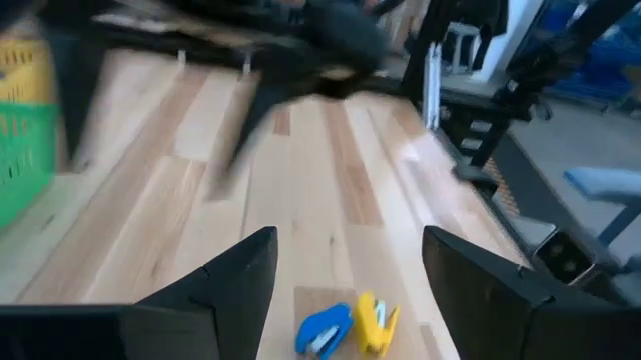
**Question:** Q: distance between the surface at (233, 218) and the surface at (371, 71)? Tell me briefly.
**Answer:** Straight line: 179 millimeters.

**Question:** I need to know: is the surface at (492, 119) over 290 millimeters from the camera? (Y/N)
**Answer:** Y

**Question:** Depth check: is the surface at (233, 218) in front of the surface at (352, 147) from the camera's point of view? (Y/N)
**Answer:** Y

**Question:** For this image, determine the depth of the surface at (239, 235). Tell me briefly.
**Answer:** Depth: 264 millimeters.

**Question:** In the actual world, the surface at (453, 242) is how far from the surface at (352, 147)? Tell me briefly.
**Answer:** approx 344 millimeters

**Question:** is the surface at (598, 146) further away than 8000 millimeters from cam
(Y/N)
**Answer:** N

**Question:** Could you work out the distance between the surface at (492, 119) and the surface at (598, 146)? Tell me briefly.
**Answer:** Somewhere around 3498 millimeters.

